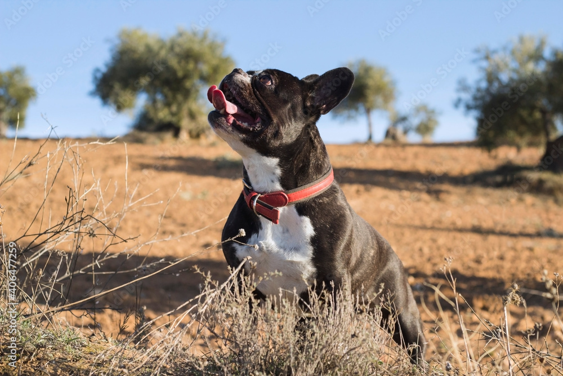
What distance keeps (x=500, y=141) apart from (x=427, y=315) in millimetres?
13575

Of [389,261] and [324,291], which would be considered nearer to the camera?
[324,291]

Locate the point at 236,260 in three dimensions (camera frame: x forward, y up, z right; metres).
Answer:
(3.00, -0.46, -0.29)

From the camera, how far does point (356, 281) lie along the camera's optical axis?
3.06 m

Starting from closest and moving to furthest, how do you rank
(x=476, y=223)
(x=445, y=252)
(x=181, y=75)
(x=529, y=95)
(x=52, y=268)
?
1. (x=52, y=268)
2. (x=445, y=252)
3. (x=476, y=223)
4. (x=529, y=95)
5. (x=181, y=75)

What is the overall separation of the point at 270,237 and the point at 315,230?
0.28 meters

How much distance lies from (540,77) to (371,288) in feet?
49.8

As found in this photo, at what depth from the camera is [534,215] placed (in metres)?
11.4

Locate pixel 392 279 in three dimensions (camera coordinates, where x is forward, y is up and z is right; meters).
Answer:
(3.38, -0.66, 0.79)

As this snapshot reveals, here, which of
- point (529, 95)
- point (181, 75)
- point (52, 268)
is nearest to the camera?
point (52, 268)

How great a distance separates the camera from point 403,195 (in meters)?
12.2

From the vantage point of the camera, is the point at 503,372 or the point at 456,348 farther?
the point at 503,372

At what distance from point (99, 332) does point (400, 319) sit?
78.5 inches

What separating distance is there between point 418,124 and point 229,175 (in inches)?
904

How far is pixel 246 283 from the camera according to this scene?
2.84 meters

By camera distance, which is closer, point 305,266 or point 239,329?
point 239,329

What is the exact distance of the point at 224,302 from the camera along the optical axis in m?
2.27

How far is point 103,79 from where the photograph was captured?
23.5 m

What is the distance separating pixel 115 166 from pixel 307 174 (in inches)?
411

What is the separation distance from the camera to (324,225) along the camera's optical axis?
9.47 ft

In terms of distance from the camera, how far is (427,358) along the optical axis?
4.02 metres

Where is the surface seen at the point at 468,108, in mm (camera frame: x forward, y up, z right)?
(17000, 2856, 6734)

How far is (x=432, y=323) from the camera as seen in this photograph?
4.94 metres
